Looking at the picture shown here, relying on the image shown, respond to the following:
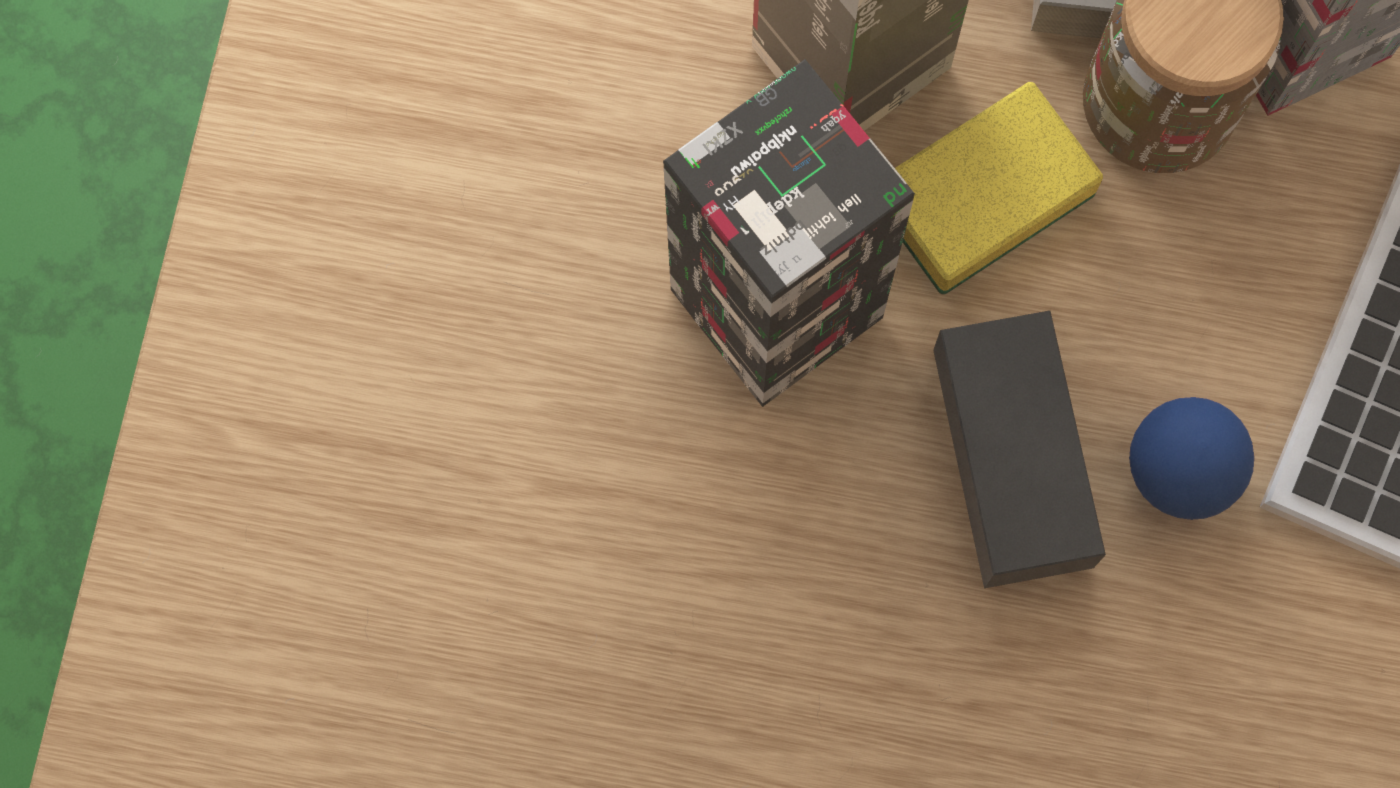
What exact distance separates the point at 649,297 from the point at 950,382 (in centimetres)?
15.4

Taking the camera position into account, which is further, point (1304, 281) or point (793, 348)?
point (1304, 281)

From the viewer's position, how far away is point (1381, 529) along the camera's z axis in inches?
44.34

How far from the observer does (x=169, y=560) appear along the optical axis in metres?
1.143

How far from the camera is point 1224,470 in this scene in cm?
109.7

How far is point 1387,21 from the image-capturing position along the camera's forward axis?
1.126 metres

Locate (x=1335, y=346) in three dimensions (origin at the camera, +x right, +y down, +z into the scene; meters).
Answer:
(0.301, -0.023, 1.150)

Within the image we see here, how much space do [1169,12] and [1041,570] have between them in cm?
25.8

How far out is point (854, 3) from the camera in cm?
101.5

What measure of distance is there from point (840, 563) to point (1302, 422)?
22.7cm

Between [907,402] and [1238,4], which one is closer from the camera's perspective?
[1238,4]

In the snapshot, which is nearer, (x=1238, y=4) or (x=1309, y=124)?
(x=1238, y=4)

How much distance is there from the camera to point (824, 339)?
111.8 centimetres

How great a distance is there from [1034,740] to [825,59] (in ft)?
1.074

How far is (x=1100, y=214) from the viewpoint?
3.875 feet

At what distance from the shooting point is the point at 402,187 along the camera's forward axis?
1186mm

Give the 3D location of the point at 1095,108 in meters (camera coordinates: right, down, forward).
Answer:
(0.190, -0.137, 1.164)
